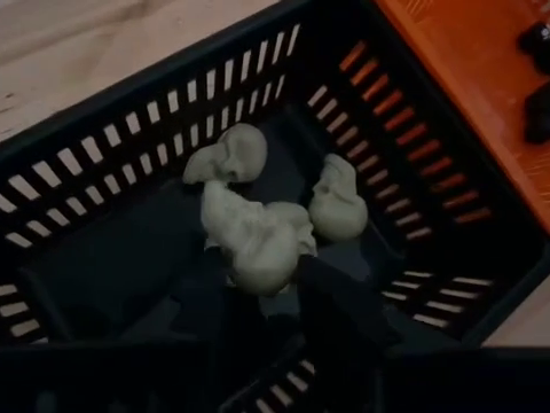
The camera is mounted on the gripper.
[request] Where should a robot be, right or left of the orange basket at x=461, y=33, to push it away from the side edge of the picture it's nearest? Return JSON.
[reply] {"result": "right"}
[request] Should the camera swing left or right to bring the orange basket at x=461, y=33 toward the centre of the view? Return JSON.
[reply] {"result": "right"}
